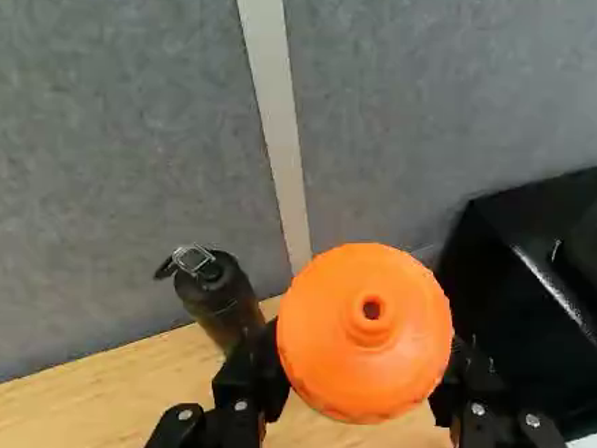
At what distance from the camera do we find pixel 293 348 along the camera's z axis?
0.359 feet

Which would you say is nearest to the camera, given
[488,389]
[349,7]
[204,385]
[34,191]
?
[488,389]

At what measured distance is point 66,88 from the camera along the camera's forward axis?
0.340m

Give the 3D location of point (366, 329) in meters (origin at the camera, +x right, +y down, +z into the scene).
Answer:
(0.021, 0.033, 0.097)

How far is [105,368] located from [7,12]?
469mm

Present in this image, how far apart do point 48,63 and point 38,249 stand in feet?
0.740

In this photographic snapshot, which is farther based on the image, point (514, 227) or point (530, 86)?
point (514, 227)

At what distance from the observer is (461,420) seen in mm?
102

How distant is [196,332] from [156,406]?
0.122 metres

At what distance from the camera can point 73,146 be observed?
0.375 m

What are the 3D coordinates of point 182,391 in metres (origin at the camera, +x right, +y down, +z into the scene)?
(-0.176, 0.256, 0.505)

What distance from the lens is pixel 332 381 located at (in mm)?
101

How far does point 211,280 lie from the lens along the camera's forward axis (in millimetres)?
343

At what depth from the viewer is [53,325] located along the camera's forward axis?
0.533 metres

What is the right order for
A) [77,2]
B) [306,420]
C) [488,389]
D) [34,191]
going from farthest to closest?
[306,420]
[34,191]
[77,2]
[488,389]

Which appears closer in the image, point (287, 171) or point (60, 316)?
point (287, 171)

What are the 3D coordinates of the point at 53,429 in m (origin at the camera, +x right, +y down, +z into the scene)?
(-0.350, 0.297, 0.492)

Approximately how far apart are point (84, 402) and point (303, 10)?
23.52 inches

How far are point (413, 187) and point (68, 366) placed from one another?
62.9 centimetres

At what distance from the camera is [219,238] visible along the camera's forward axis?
1.664 ft

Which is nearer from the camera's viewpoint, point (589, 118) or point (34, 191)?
point (34, 191)

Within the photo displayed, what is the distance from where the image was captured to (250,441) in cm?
10.6

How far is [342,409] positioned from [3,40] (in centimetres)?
37.7
